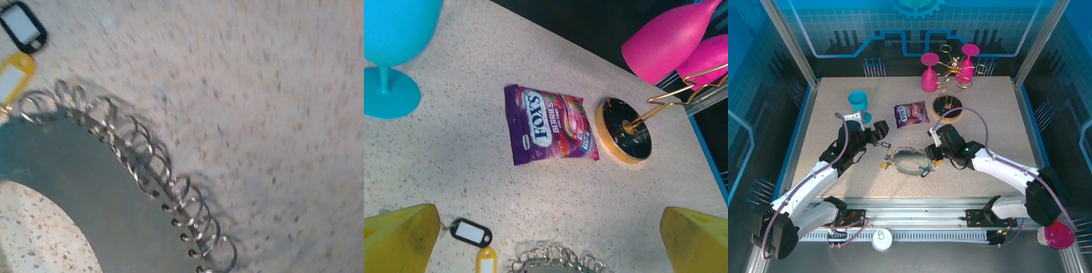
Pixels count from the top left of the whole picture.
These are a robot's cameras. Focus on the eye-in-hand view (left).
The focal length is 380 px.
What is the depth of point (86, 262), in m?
0.21
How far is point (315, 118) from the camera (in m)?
0.22
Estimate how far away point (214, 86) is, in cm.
22.9
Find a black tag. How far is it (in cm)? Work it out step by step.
Position in the image: (23, 26)
Opposite edges: (10, 37), (36, 18)
Apparent span = sqrt((36 - 10)^2 + (37 - 18)^2) = 32 px
Actual span: about 2.2 cm
Depth = focal length * actual span / apparent span = 380 * 2.2 / 32 = 26.1 cm
